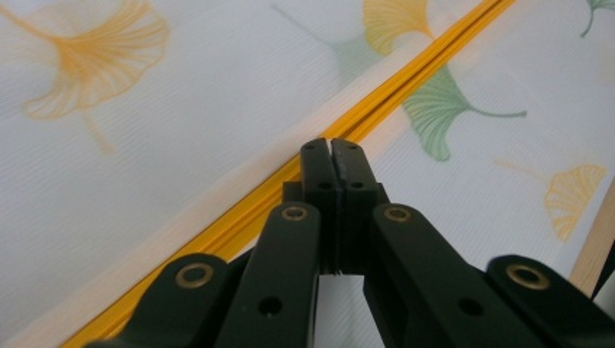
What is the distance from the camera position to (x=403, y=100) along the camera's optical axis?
129 millimetres

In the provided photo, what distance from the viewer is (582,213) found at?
13.6 cm

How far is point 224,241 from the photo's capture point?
99 millimetres

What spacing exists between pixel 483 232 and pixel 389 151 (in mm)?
49

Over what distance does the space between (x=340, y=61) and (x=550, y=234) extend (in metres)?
0.112

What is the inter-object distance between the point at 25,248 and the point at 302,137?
0.087 metres

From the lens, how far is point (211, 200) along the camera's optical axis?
0.101 metres

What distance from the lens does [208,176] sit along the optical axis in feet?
0.336

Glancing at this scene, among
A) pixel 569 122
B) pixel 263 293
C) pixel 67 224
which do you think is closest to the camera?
pixel 263 293

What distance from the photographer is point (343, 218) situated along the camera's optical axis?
0.073 metres

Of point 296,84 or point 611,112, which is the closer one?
point 296,84

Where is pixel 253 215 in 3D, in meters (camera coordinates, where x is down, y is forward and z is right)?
(0.014, 0.103, -0.017)

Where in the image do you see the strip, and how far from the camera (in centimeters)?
[421, 73], 13.6 centimeters

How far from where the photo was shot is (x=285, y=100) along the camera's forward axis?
11.6 centimetres

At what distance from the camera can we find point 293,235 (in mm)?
60

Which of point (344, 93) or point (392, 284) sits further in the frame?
point (344, 93)

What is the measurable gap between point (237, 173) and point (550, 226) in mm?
130

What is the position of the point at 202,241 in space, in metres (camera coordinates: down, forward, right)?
(0.021, 0.097, -0.032)
